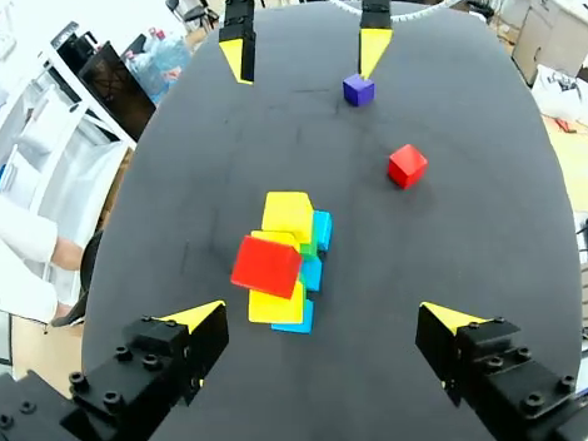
distance camera the spot at (260, 352)
In mm, please. Leave out the unit.
241
How far back from the lens is the spot at (197, 286)? In mm, please. Leave out the unit.
281
What distance separates the spot at (185, 26) from the camera? In mm, please. Leave out the unit.
2004
Which sits closer to the camera, the spot at (389, 333) or the spot at (503, 79), in this frame?
spot at (389, 333)
Depth estimate for the spot at (338, 87), please. In mm, please. Leave out the unit.
349
How far away from the viewer does the spot at (190, 166) sit? In mm, please. Leave out the unit.
350
